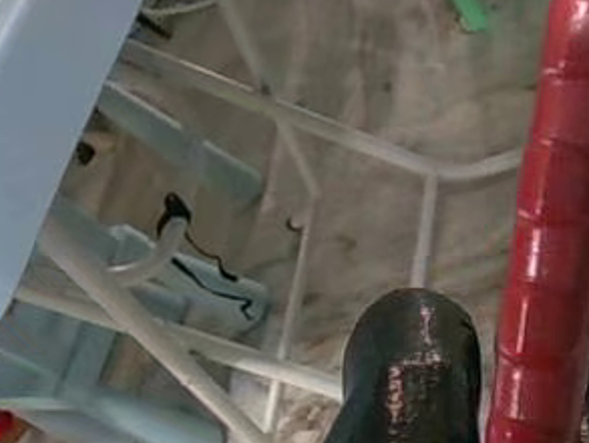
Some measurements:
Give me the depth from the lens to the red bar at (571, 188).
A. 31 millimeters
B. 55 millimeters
B
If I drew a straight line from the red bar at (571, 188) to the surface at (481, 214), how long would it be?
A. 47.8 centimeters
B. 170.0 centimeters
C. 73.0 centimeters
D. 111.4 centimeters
D
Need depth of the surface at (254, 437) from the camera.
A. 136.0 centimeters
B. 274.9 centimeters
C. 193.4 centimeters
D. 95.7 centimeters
D
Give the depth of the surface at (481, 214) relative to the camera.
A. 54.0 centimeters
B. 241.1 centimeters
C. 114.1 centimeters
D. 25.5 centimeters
C
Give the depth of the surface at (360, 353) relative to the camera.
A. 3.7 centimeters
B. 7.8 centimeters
B
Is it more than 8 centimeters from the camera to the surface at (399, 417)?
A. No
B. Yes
A
